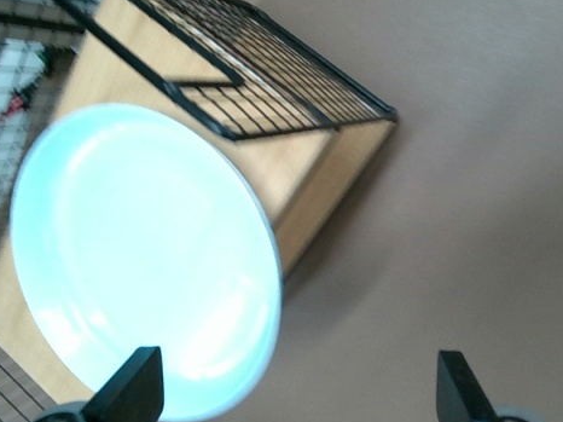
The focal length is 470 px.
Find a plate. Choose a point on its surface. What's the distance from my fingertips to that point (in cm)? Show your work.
Where the fingertips would meet: pixel (304, 360), depth ≈ 16.4 cm
Plate: pixel (143, 242), depth ≈ 27.9 cm
Ahead = object depth − fingertip depth = 27.9 − 16.4 = 11.5 cm
Right of the fingertips ≈ -10.4 cm
Down from the fingertips ≈ -2.9 cm
Straight-line distance = √(ahead² + right² + down²) = √(11.5² + (-10.4)² + (-2.9)²) = 15.8 cm
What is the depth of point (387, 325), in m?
0.422
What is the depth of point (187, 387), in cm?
27.7
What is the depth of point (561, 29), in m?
0.330
